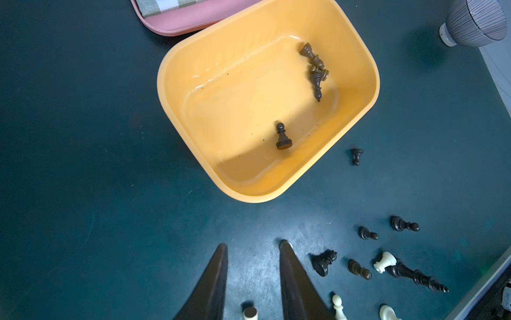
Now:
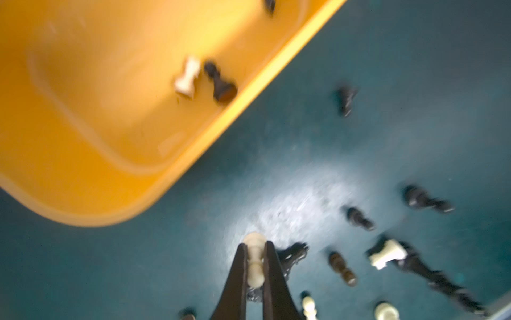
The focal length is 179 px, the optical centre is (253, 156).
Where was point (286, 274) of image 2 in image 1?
[325, 270]
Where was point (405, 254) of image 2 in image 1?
[395, 261]
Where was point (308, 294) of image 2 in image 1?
[335, 293]
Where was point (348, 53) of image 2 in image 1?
[355, 130]
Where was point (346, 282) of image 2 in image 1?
[364, 277]
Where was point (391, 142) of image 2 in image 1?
[380, 185]
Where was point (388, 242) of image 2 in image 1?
[384, 253]
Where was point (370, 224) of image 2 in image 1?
[376, 234]
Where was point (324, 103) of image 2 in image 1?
[344, 156]
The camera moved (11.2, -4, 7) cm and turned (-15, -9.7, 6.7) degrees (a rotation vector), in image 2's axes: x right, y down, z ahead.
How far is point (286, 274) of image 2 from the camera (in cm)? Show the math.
In image 1: (325, 270)
Lens distortion: small, but non-square pixels can throw off triangulation
Depth by eye: about 16.3 cm
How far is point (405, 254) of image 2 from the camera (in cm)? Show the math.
In image 1: (395, 261)
Lens distortion: small, but non-square pixels can throw off triangulation
Depth by eye: about 17.6 cm
